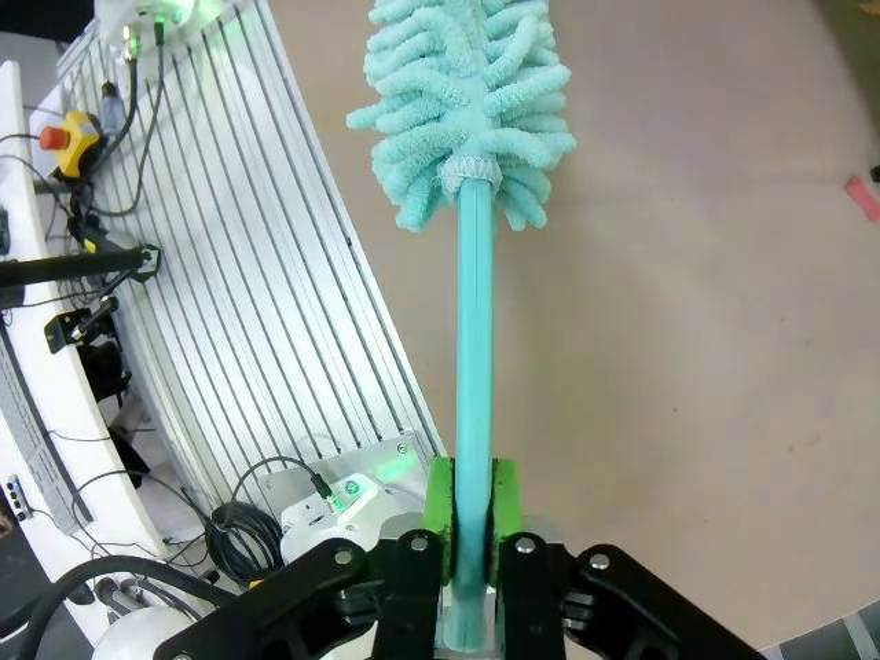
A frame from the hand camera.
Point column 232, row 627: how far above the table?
29.5 cm
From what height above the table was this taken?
34.5 cm
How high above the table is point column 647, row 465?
0.0 cm
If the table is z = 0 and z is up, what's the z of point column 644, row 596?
26.5 cm
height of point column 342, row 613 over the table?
27.3 cm
